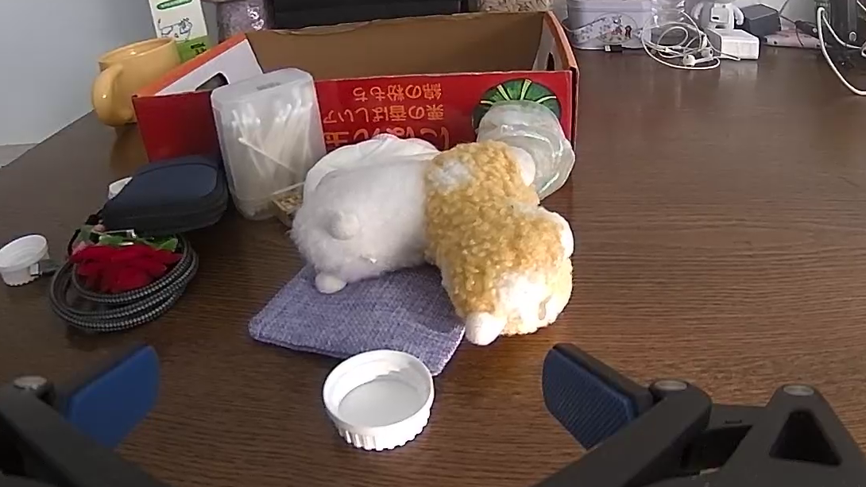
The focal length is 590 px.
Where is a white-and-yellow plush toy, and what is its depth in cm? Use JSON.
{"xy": [499, 249], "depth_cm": 22.8}
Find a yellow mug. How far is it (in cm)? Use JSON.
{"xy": [133, 66], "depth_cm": 59.5}
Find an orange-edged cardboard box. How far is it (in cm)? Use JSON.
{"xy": [366, 95], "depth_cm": 38.5}
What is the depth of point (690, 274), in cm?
26.4
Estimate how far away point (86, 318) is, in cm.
28.2
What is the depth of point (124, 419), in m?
0.110
